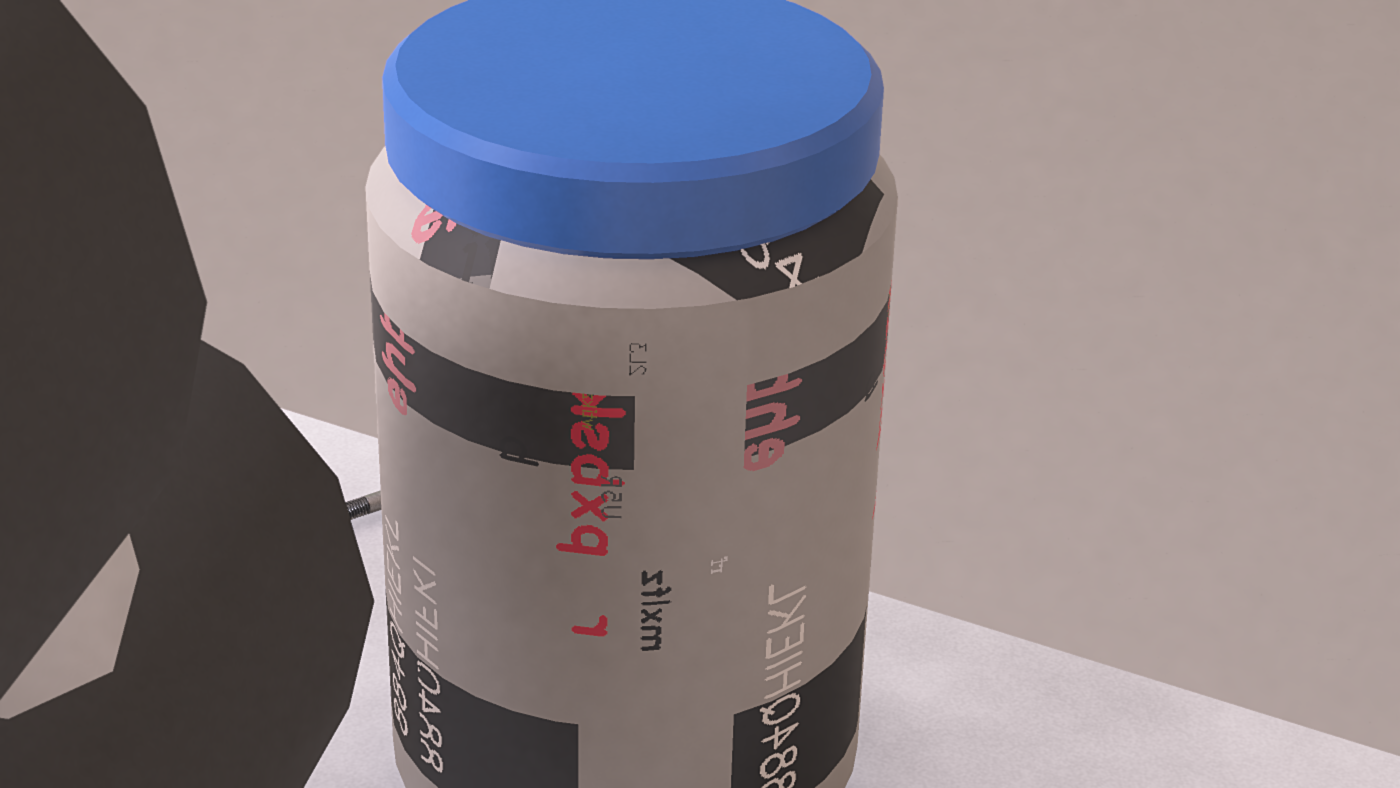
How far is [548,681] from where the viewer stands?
377 millimetres

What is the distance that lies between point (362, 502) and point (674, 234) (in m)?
0.173

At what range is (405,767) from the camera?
41.4 cm

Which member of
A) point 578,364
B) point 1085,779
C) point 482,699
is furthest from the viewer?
point 1085,779

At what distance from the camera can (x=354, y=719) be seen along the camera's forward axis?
44.2 centimetres

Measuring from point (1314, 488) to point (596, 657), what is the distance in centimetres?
182.2

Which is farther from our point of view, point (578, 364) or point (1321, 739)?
point (1321, 739)

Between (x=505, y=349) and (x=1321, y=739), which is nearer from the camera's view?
(x=505, y=349)

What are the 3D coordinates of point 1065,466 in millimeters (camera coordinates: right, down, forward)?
(319, 63, 2131)

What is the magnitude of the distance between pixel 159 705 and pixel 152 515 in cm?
2.4

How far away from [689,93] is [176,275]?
0.498 feet

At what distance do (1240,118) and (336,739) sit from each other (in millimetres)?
2474

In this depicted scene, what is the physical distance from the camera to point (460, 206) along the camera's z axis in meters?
0.347

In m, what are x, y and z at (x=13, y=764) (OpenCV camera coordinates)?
(-0.070, 0.038, 0.250)

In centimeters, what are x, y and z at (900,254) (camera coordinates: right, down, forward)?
(20.3, -14.1, 247.2)

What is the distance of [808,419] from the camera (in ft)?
1.193

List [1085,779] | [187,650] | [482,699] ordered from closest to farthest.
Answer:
1. [187,650]
2. [482,699]
3. [1085,779]

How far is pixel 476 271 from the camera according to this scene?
1.141 feet

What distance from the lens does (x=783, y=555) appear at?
14.69 inches

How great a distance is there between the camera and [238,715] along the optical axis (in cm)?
28.6

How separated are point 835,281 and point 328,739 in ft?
0.321

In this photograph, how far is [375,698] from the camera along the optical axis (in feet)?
1.468
